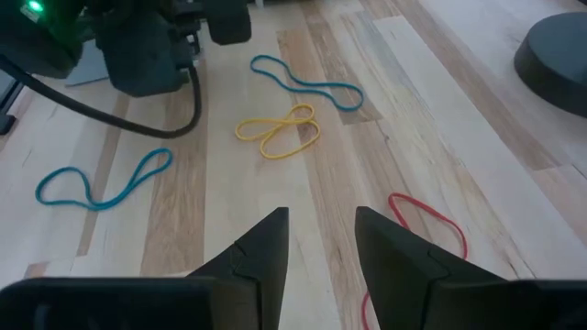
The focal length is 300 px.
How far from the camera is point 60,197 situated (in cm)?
25.7

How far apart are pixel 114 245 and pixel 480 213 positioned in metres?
0.279

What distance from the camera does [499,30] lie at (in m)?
0.363

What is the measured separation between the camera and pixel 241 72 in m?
0.348

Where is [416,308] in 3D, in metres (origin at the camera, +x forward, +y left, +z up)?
(0.064, -0.027, -0.031)

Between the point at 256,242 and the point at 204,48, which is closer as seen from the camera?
the point at 256,242

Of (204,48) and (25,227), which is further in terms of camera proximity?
(204,48)

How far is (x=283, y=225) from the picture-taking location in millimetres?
89

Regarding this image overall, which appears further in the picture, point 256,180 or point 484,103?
point 484,103

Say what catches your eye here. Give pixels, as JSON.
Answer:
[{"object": "red band", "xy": [424, 220]}]

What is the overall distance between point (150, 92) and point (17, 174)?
0.169 metres

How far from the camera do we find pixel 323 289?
0.197 m

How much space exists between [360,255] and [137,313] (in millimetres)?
76

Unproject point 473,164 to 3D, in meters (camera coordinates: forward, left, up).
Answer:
(0.247, -0.150, 0.002)

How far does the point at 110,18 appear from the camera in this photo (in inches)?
8.22

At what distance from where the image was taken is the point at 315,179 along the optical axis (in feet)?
0.821

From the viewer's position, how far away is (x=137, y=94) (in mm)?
229

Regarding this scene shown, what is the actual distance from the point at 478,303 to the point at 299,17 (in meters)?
0.436
